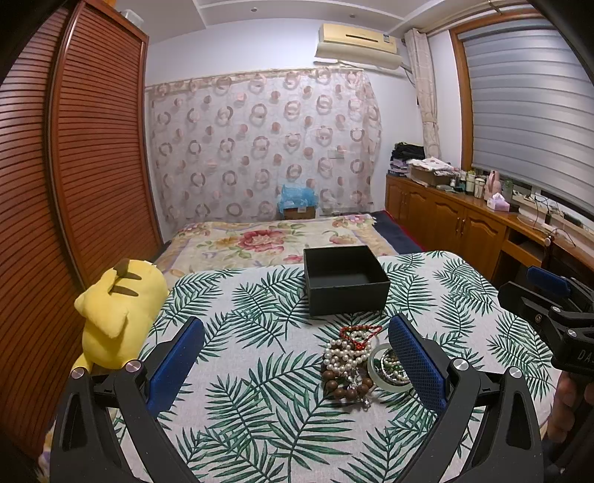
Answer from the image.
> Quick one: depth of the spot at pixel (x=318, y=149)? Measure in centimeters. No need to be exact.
206 cm
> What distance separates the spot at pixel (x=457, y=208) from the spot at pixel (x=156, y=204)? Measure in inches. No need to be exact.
106 in
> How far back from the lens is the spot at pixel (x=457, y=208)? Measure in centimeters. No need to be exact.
131 cm
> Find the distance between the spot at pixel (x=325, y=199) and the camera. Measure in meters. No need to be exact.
2.27 m
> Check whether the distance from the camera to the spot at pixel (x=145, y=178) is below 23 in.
no
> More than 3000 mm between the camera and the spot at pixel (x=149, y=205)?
no
